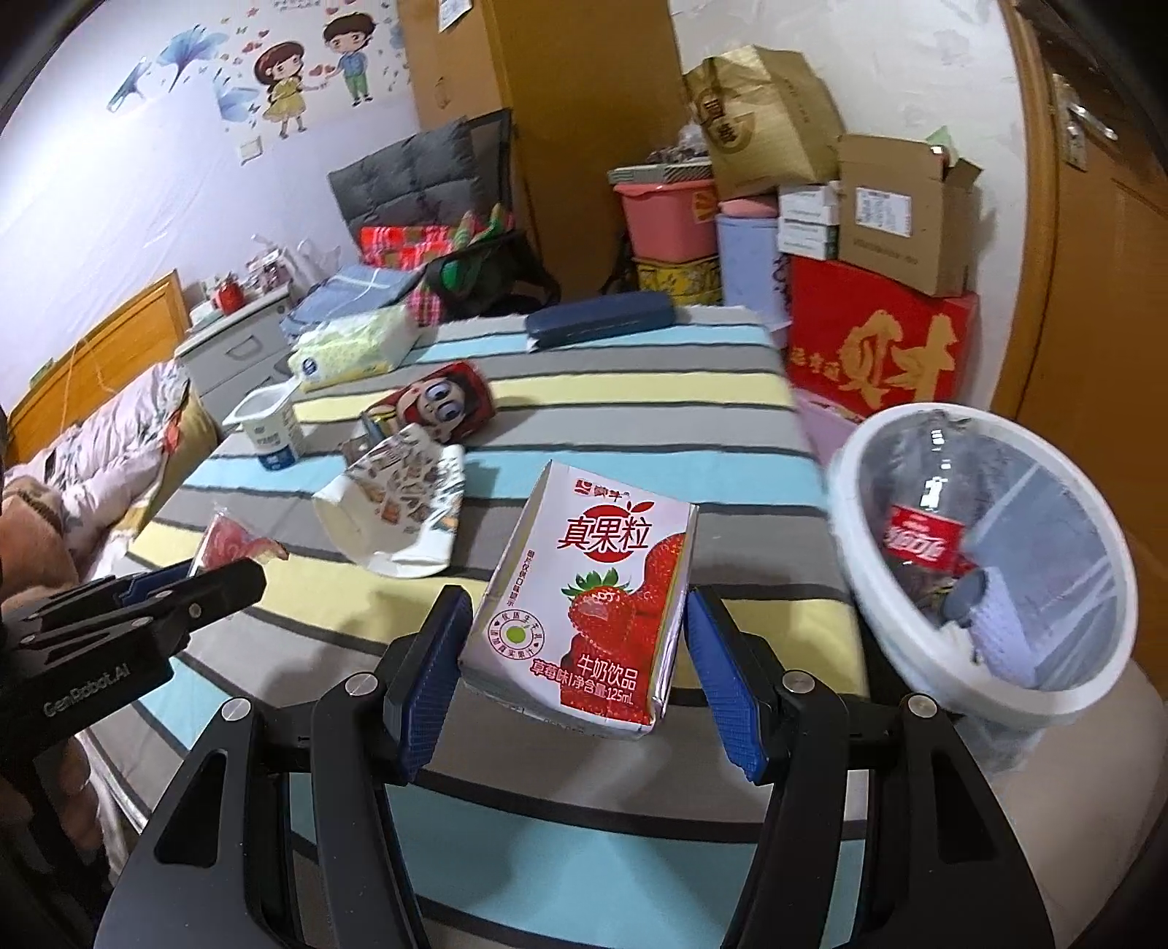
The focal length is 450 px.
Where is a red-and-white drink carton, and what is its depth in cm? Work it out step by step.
Position in the image: (577, 620)
Endpoints: (494, 573), (679, 631)
Size in pixels = sqrt((679 - 494)**2 + (631 - 573)**2) = 194 px
True size ~ 5.0 cm
Depth = focal length * true size / size in pixels = 450 * 5.0 / 194 = 11.6 cm
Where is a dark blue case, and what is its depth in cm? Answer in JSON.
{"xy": [618, 314], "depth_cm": 40.2}
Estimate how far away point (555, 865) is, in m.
0.108
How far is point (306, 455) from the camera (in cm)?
34.2
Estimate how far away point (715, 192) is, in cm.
85.4
